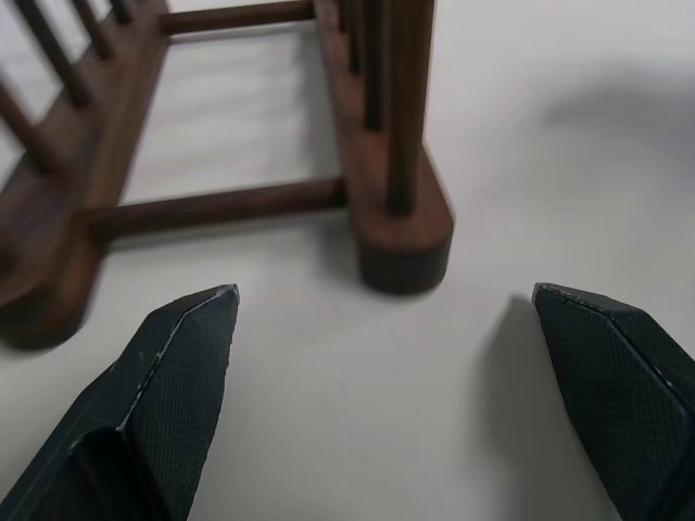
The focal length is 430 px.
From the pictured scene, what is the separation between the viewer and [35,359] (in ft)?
0.332

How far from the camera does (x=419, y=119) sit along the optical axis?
9.0 centimetres

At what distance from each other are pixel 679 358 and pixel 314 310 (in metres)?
0.072

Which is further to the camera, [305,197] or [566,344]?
[305,197]

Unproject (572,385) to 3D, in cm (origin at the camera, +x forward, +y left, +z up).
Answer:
(8.5, -4.5, -2.5)

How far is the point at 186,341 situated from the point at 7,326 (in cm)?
5.8

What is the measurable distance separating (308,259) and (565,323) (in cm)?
6.4

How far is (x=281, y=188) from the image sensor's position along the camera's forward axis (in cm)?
12.2

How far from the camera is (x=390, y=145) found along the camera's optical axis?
9.1 cm

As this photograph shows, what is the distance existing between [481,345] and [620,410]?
0.112 ft

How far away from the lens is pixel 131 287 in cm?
11.3

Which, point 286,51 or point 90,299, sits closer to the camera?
point 90,299

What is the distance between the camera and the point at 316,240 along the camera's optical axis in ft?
0.400

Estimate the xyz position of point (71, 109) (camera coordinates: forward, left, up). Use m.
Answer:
(0.151, 0.099, 0.055)

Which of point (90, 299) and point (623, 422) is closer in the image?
point (623, 422)

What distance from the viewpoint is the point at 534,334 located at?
103mm

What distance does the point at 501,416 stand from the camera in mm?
90

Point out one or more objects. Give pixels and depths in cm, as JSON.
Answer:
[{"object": "rack", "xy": [392, 217], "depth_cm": 10.6}]
